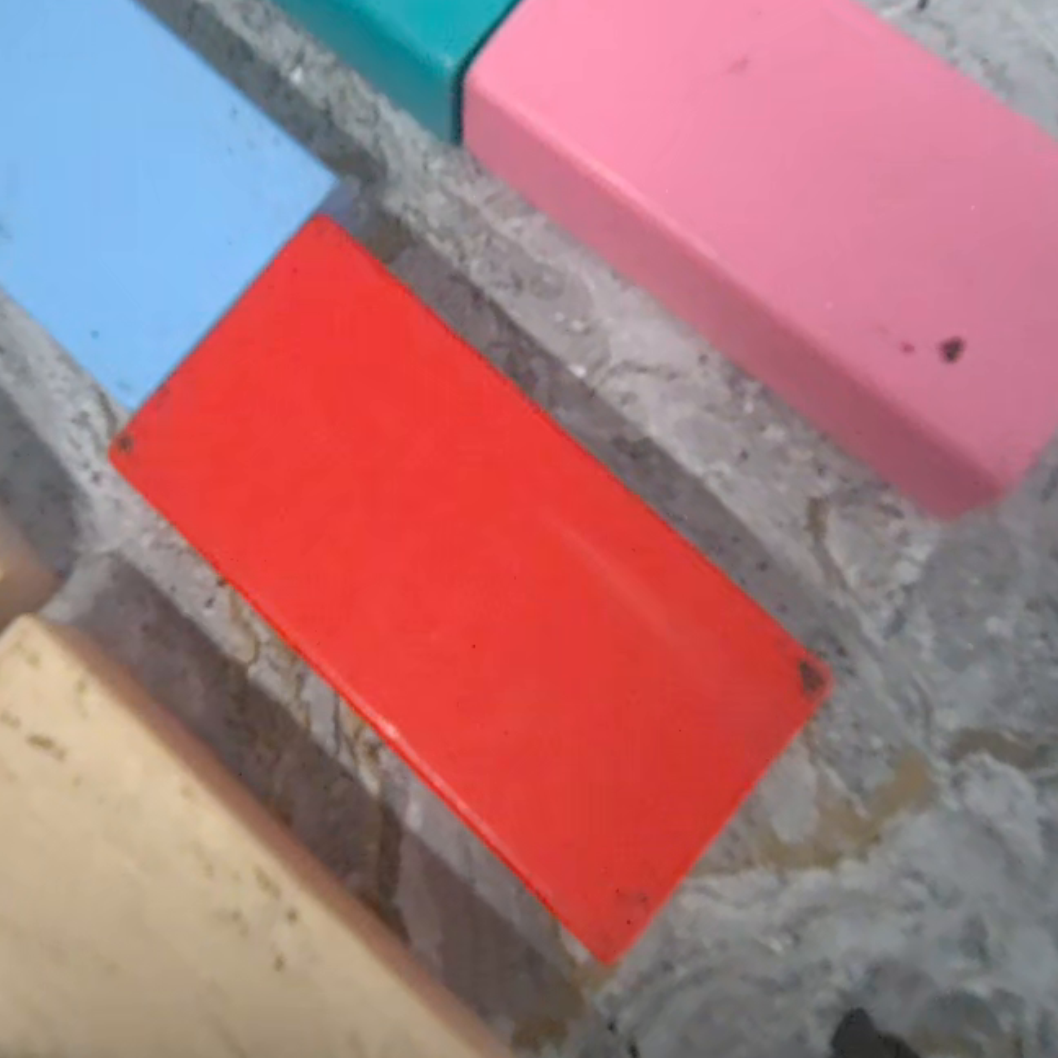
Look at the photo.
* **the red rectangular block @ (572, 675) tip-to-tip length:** 59mm
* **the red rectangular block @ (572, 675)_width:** 29mm
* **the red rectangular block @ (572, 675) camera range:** 92mm
